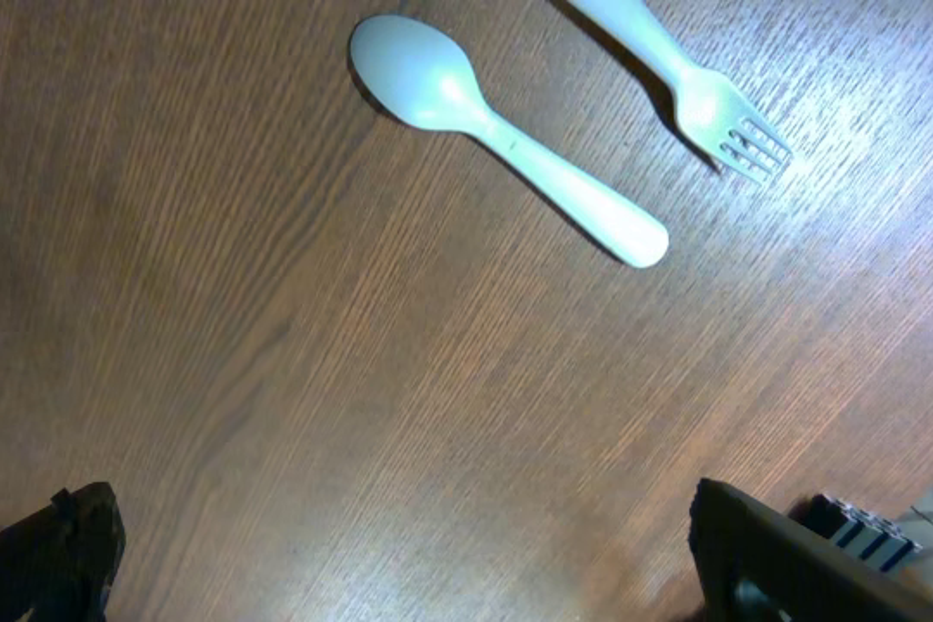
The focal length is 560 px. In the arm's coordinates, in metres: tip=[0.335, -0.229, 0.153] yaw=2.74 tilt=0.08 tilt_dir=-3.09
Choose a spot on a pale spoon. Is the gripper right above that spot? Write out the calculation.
Pale spoon: at (510, 140)
Going straight down, the gripper lands at: (366, 247)
Gap right in the picture ≈ 0.058 m
Gap up in the picture ≈ 0.045 m
Picture right, in the arm's axes = (cos(yaw), sin(yaw)) = (cos(2.74), sin(2.74)) = (-0.920, 0.391)
Picture up, in the arm's axes = (-sin(yaw), cos(yaw)) = (-0.391, -0.920)
Move = gap right × picture right + gap up × picture up = 0.058 × (-0.920, 0.391) + 0.045 × (-0.391, -0.920) = (-0.071, -0.019) m
Goal = tip + move = (0.335, -0.229) + (-0.071, -0.019) = (0.264, -0.248) m
Distance to move = √((-0.071)² + (-0.019)²) = 0.073 m
Lined up (within 0.02 m)? 0.073 ≥ 0.02, so no
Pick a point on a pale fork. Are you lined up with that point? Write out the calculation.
Pale fork: at (690, 87)
Going straight down, the gripper lands at: (366, 247)
Gap right in the picture ≈ 0.127 m
Gap up in the picture ≈ 0.067 m
Picture right, in the arm's axes = (cos(yaw), sin(yaw)) = (cos(2.74), sin(2.74)) = (-0.920, 0.391)
Picture up, in the arm's axes = (-sin(yaw), cos(yaw)) = (-0.391, -0.920)
Move = gap right × picture right + gap up × picture up = 0.127 × (-0.920, 0.391) + 0.067 × (-0.391, -0.920) = (-0.143, -0.012) m
Goal = tip + move = (0.335, -0.229) + (-0.143, -0.012) = (0.192, -0.241) m
Distance to move = √((-0.143)² + (-0.012)²) = 0.144 m
Lined up (within 0.02 m)? 0.144 ≥ 0.02, so no
